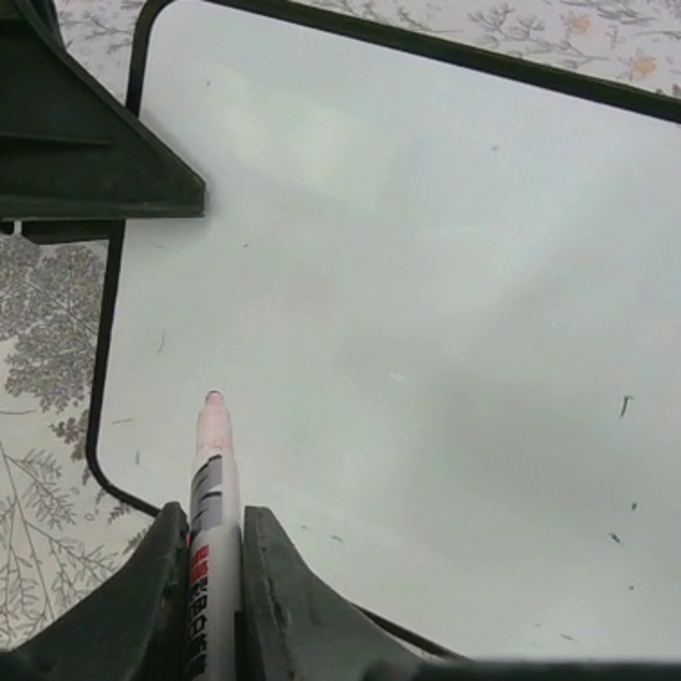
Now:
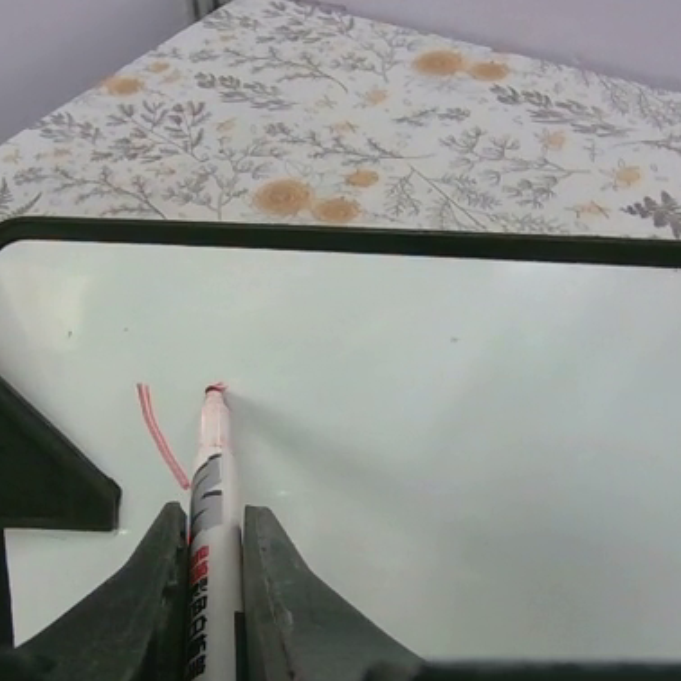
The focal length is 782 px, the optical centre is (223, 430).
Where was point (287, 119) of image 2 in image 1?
out of view
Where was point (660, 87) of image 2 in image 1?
out of view
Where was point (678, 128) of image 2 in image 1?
out of view
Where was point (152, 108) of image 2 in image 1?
out of view
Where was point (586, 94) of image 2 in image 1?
out of view
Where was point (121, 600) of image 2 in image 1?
on the gripper
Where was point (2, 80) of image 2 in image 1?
out of view
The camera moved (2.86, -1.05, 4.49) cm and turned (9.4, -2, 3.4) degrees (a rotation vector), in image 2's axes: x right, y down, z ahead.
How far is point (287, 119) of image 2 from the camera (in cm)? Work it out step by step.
Same point in image 1: out of view, so can't triangulate
Depth ≈ 58.0 cm
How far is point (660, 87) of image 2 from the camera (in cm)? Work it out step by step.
Same point in image 1: out of view, so can't triangulate
Depth ≈ 54.8 cm
